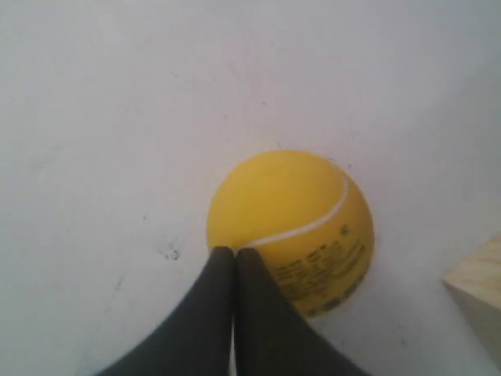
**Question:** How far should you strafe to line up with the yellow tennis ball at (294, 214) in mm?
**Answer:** Right: 20 millimeters

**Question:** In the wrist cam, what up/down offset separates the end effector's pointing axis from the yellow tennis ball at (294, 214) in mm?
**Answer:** Up: 13 millimeters

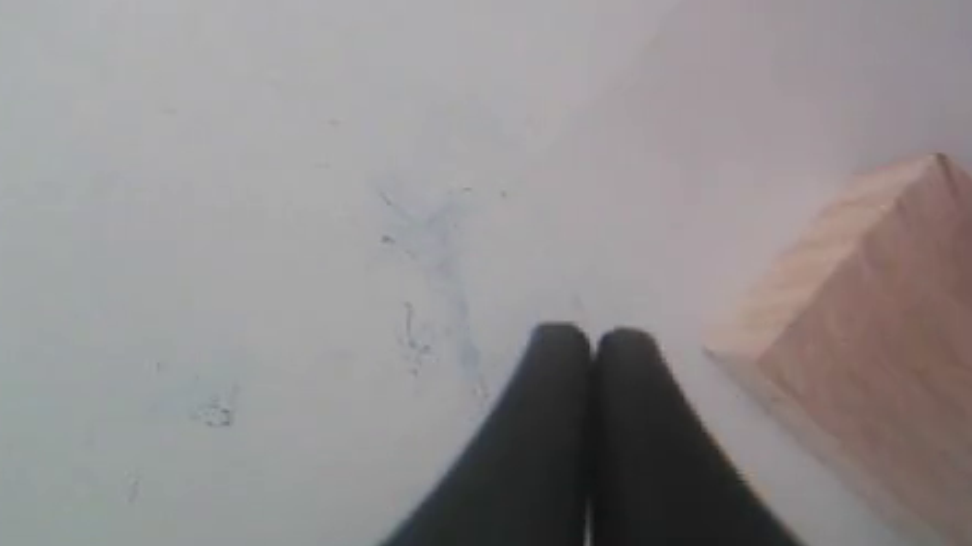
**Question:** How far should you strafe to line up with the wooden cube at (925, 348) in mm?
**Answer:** Right: 68 millimeters

